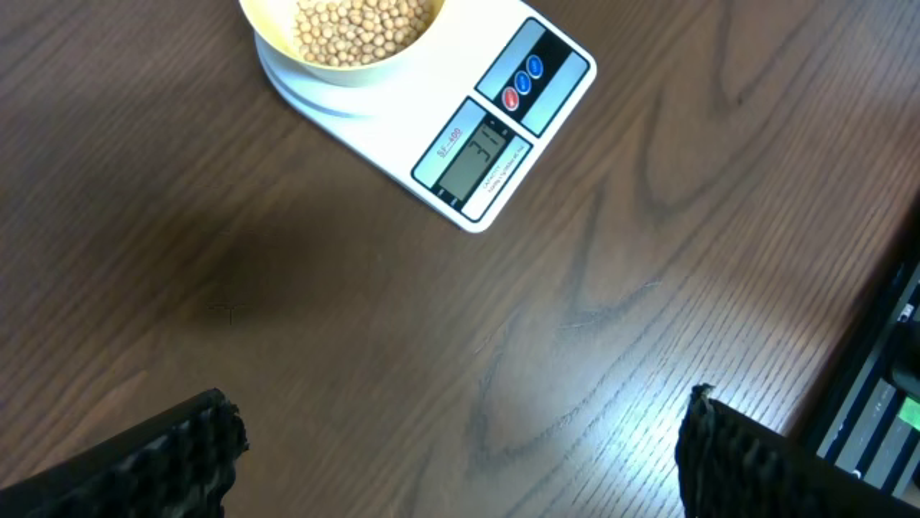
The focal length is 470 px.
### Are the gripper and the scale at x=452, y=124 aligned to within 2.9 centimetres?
Yes

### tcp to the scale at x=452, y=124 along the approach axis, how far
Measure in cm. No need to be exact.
25 centimetres

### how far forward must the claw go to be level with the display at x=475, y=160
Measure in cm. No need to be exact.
24 centimetres

